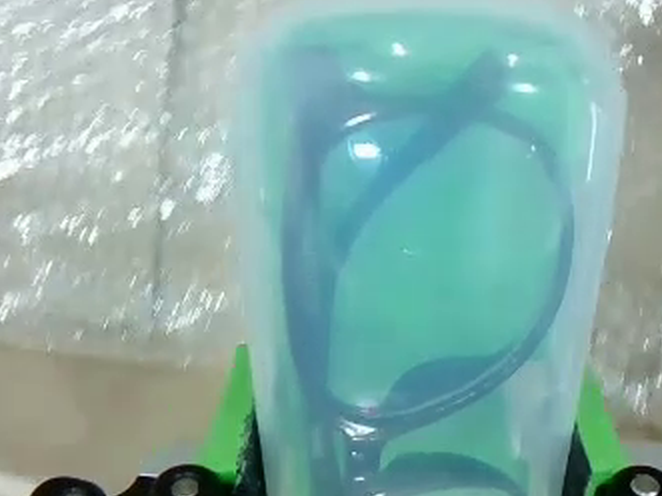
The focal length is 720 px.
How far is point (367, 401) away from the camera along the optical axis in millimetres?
119

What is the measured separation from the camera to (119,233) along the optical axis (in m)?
0.28

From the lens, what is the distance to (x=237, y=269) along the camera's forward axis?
0.28m

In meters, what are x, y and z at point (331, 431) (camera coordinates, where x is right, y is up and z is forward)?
(0.000, -0.031, 0.121)

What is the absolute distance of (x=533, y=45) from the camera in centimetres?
10.1

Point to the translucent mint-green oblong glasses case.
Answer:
(419,271)

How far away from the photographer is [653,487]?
0.10 metres

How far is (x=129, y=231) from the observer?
0.28m

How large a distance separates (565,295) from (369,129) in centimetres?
4.1

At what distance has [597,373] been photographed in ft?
0.94

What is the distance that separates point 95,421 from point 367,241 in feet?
0.62

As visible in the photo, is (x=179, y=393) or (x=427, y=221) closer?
(x=427, y=221)

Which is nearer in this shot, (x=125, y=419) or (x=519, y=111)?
(x=519, y=111)

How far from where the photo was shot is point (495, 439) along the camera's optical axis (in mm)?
118

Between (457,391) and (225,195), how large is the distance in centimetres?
16.7

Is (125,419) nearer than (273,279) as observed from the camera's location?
No

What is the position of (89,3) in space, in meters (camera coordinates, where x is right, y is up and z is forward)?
(-0.087, 0.084, 0.237)

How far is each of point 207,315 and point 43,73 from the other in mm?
113
